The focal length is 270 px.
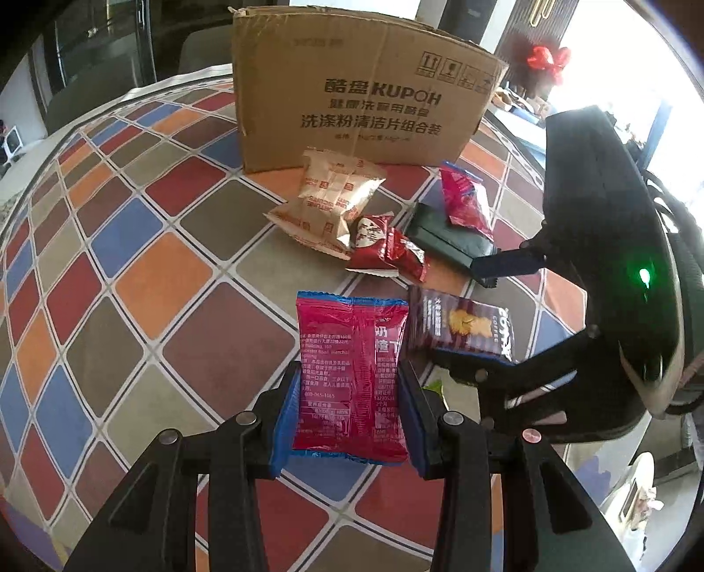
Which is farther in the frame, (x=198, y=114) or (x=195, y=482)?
(x=198, y=114)

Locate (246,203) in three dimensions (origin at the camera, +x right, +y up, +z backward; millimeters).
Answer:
(-85, 79, -204)

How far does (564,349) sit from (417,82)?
0.215 meters

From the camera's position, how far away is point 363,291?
0.184m

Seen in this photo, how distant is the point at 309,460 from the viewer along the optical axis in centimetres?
13.2

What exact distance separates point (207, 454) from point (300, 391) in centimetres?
5.0

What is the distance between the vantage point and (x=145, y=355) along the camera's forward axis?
138 millimetres

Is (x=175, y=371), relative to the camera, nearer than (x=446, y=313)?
Yes

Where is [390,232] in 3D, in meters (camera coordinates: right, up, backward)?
(0.030, 0.048, -0.187)

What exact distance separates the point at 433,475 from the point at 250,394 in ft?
0.376

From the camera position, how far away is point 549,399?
87mm

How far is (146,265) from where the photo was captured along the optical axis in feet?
0.543

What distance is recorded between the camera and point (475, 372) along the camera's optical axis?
0.129m

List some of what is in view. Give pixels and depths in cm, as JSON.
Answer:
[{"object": "magenta snack pack", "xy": [352, 379], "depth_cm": 11.0}, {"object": "checkered tablecloth", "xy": [145, 281], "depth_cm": 16.0}, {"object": "cardboard box", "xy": [364, 94], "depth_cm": 16.9}]

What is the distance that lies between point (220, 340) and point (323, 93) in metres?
0.191

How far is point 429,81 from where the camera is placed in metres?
0.161

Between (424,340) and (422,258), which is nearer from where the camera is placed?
(424,340)

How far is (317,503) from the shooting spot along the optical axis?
0.394 ft
